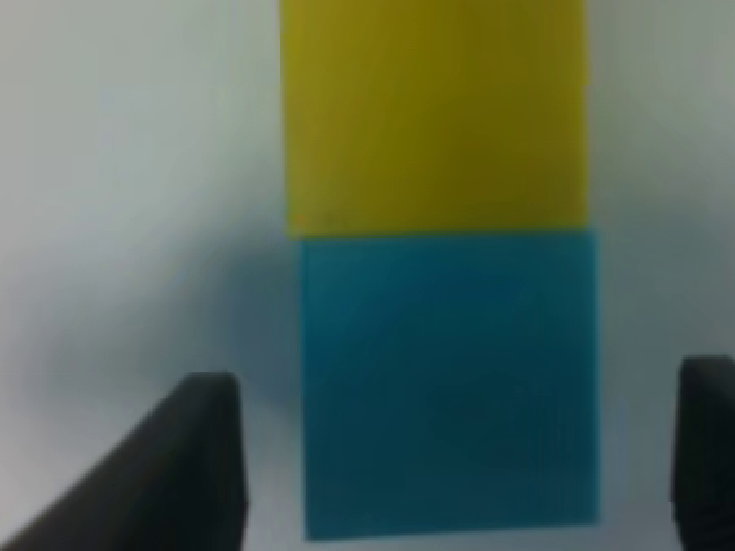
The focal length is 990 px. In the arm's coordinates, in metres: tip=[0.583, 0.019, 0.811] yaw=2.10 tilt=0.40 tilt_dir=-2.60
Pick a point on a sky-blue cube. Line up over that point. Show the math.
Sky-blue cube: pixel (450, 379)
Spot straight below the gripper: (432, 400)
Gap right in the picture ≈ 0.003 m
Gap up in the picture ≈ 0.003 m
Picture right, in the arm's axes = (cos(yaw), sin(yaw)) = (cos(2.10), sin(2.10)) = (-0.505, 0.863)
Picture up, in the arm's axes = (-sin(yaw), cos(yaw)) = (-0.863, -0.505)
Move = gap right × picture right + gap up × picture up = 0.003 × (-0.505, 0.863) + 0.003 × (-0.863, -0.505) = (-0.004, 0.001) m
Goal = tip + move = (0.583, 0.019) + (-0.004, 0.001) = (0.579, 0.020) m
Length of the move = √((-0.004)² + 0.001²) = 0.004 m
Lined up before moving (within 0.02 m)? 0.004 < 0.02, so yes
